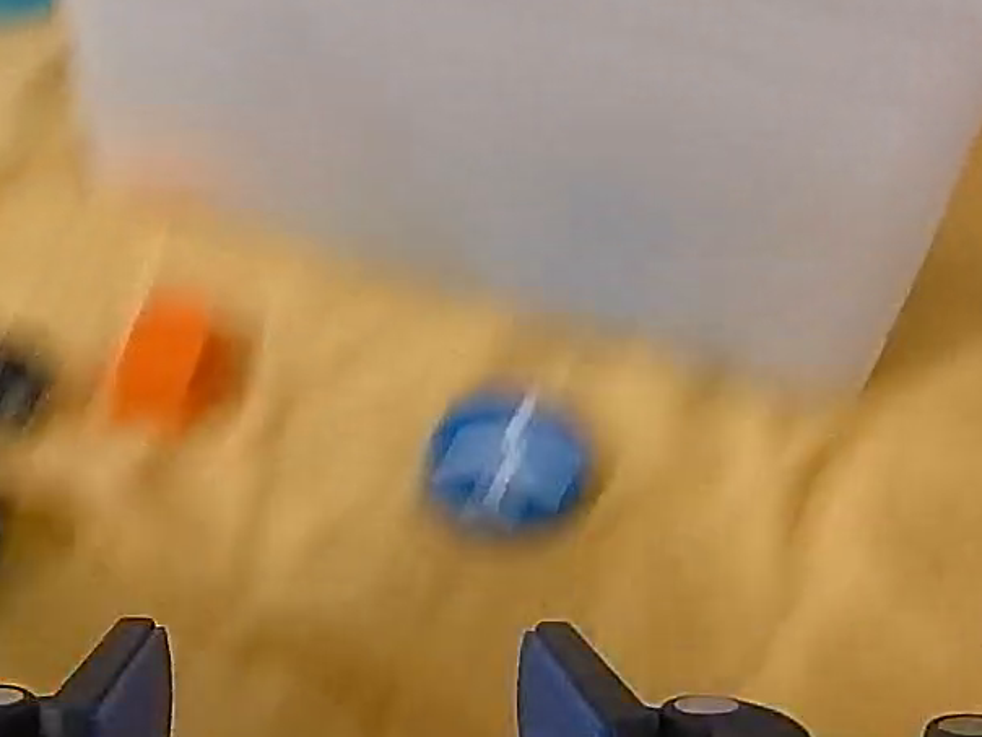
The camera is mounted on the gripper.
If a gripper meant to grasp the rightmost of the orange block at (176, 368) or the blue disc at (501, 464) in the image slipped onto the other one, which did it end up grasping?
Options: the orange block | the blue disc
the orange block

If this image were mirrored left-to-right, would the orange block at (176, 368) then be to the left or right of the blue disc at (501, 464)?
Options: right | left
right

